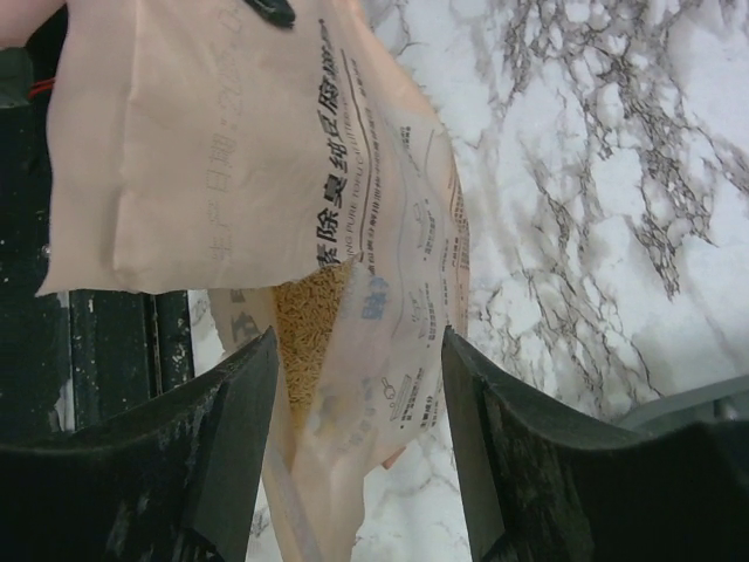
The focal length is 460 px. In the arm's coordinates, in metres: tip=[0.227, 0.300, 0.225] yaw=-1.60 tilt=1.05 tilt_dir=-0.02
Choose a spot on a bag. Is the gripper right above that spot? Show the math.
Bag: at (238, 157)
Where the gripper would land: (365, 349)
Offset right in the picture ≈ -0.032 m
Offset up in the picture ≈ 0.050 m
Picture right, in the arm's axes = (cos(yaw), sin(yaw)) = (cos(-1.60), sin(-1.60)) = (-0.029, -1.000)
Picture up, in the arm's axes = (-sin(yaw), cos(yaw)) = (1.000, -0.029)
Move = offset right · picture right + offset up · picture up = -0.032 · (-0.029, -1.000) + 0.050 · (1.000, -0.029) = (0.051, 0.031) m
Goal = tip + move = (0.227, 0.300) + (0.051, 0.031) = (0.278, 0.331) m
Distance to move = √(0.051² + 0.031²) = 0.060 m
Lined up (within 0.02 m)? 0.060 ≥ 0.02, so no
